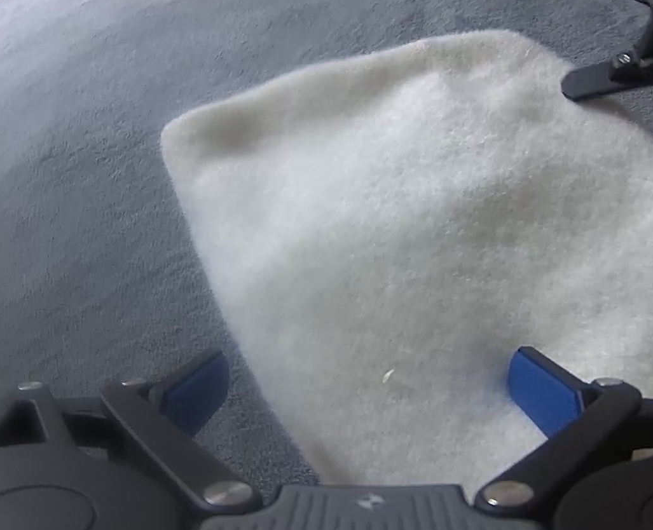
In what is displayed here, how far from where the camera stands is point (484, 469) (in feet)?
0.430

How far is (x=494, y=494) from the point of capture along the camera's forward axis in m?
0.061

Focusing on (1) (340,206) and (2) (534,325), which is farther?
(1) (340,206)

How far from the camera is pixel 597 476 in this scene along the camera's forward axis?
5.9cm

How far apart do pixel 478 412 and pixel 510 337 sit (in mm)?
29

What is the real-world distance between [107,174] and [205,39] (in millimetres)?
163

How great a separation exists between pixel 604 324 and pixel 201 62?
34.0 centimetres

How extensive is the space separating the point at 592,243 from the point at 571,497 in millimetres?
134

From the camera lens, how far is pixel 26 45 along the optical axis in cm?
44.4

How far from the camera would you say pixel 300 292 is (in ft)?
0.574

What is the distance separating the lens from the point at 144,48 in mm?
380

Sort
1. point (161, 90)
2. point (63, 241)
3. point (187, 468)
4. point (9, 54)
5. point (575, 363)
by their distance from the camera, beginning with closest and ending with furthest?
point (187, 468) → point (575, 363) → point (63, 241) → point (161, 90) → point (9, 54)

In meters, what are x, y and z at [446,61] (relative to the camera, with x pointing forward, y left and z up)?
(0.239, -0.064, 0.112)

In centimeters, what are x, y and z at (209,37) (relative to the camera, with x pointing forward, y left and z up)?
(37.3, 10.6, 19.6)

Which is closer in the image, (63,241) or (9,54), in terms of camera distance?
(63,241)

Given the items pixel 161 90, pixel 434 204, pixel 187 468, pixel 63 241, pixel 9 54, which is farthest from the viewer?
pixel 9 54

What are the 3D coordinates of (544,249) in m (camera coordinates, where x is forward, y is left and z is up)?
(0.167, -0.082, 0.005)

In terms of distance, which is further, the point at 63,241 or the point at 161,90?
the point at 161,90

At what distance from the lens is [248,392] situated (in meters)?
0.205

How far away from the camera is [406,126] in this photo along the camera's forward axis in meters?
0.216

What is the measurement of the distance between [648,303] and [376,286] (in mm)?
103

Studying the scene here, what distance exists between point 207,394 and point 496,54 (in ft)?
0.752

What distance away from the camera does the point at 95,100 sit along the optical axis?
34.2 cm
